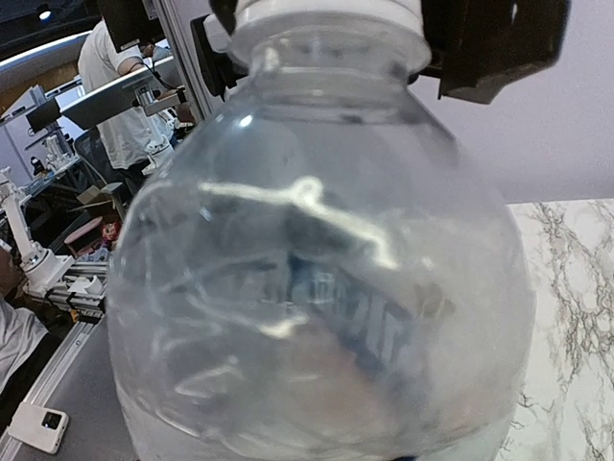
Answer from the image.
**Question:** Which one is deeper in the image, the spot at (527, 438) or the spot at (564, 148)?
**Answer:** the spot at (564, 148)

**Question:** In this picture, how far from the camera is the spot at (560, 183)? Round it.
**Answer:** approx. 53 centimetres

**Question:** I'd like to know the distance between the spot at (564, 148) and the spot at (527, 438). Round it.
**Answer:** approx. 53 centimetres

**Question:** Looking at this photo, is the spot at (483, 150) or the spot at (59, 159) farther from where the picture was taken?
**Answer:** the spot at (59, 159)

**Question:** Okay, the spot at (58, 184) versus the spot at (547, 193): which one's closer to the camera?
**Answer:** the spot at (547, 193)

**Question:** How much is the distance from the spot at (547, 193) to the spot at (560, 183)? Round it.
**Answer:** approx. 4 centimetres

